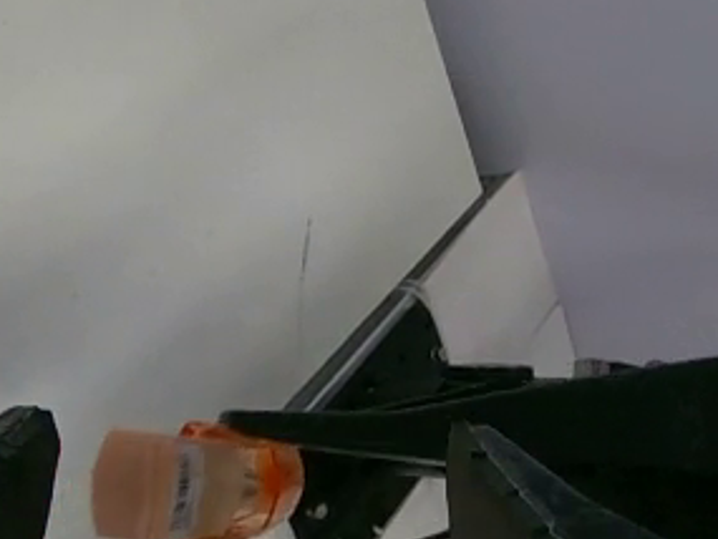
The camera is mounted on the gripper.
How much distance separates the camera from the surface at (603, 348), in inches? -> The depth is 35.5 inches.
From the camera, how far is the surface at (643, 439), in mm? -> Looks like 177 millimeters.
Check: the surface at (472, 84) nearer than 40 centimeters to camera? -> No
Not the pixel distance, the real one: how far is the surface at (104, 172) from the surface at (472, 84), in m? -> My estimate is 0.410 meters.
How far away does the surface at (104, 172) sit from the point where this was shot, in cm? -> About 49.4 centimeters.
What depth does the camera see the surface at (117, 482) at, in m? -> The surface at (117, 482) sits about 0.169 meters away.
